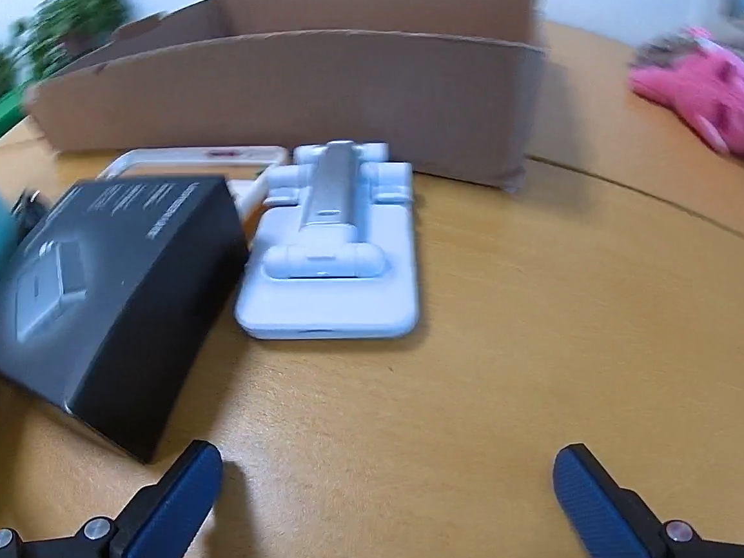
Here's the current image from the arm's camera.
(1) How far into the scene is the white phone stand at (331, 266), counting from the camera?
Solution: 13.5 cm, roughly.
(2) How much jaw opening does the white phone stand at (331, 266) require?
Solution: I'd estimate 6.5 cm.
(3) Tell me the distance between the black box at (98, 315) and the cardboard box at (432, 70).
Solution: It comes to 14.6 cm.
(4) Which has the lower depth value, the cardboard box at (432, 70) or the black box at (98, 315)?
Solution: That's the black box.
